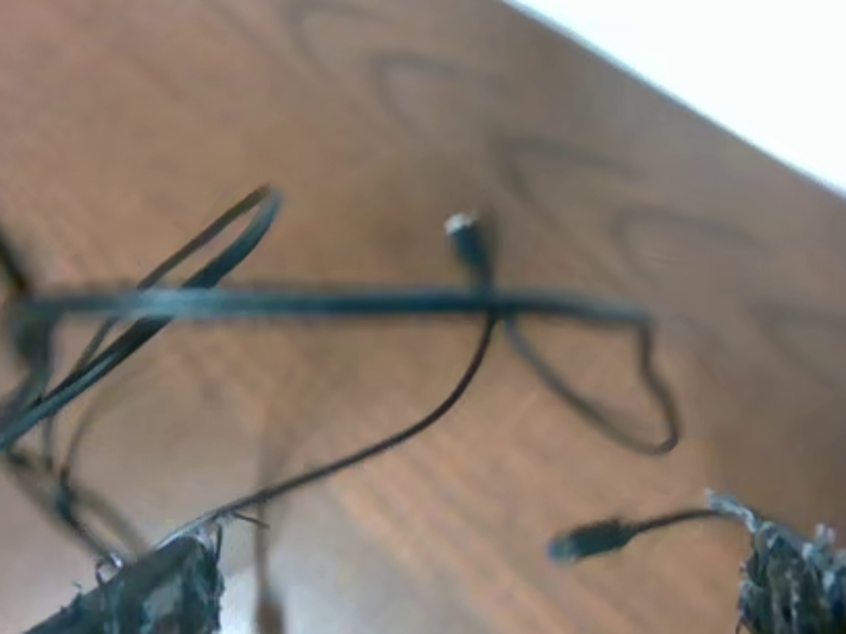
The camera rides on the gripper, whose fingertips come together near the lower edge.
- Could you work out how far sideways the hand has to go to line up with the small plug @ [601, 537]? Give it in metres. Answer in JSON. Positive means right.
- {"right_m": 0.074}
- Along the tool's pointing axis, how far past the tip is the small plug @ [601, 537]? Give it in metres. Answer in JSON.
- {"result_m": 0.224}
